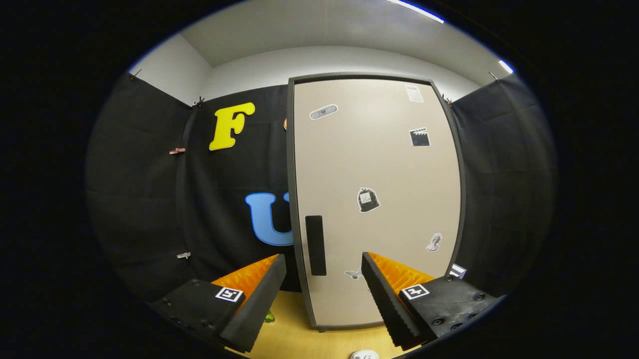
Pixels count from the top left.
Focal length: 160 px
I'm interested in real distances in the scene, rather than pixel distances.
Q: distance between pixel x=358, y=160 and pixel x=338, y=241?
About 18.3 cm, straight-line.

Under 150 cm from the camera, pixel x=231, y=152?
yes

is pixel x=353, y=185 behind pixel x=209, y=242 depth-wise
no

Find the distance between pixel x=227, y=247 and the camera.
The depth is 69.0 cm.

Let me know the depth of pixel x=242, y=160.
Maybe 73.0 cm.

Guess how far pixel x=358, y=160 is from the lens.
Roughly 29.5 cm from the viewpoint.

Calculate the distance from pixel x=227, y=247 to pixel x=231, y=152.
56.4 cm or so.

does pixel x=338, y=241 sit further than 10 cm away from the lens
yes

